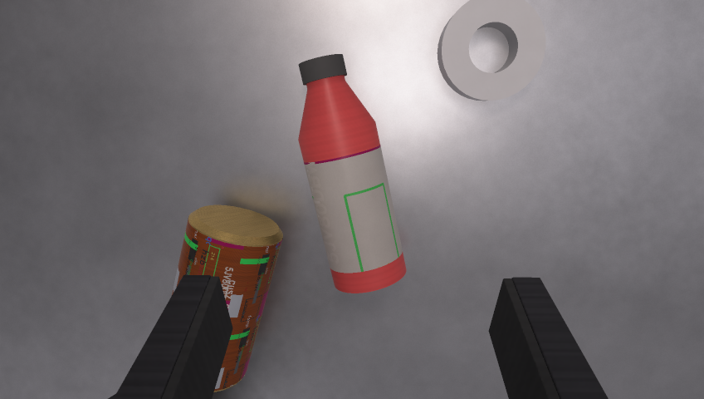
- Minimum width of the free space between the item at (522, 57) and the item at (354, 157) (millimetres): 57
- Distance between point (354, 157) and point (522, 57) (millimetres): 130
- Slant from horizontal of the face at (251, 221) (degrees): 90
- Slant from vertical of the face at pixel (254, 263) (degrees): 47
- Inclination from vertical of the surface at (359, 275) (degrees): 81
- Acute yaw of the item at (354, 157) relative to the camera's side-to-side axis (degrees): 77
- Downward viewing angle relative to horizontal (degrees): 77
